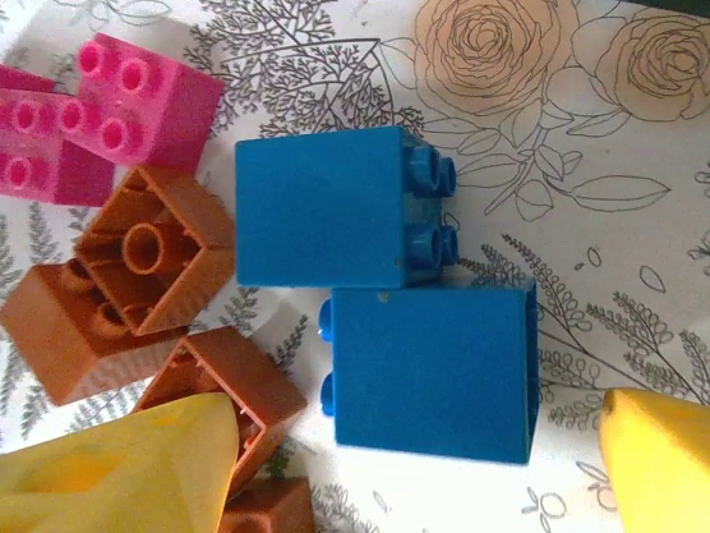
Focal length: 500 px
If the column index for the blue plastic brick seen at <339, 210> were accidentally copied from the small orange-brown plastic brick seen at <157, 248>, would it be too small or too large, with columns numbered left to right?
a. too small
b. too large
a
Would the centre of the photo get closer to the small orange-brown plastic brick seen at <157, 248> if the small orange-brown plastic brick seen at <157, 248> were nudged slightly rightward?
a. yes
b. no
a
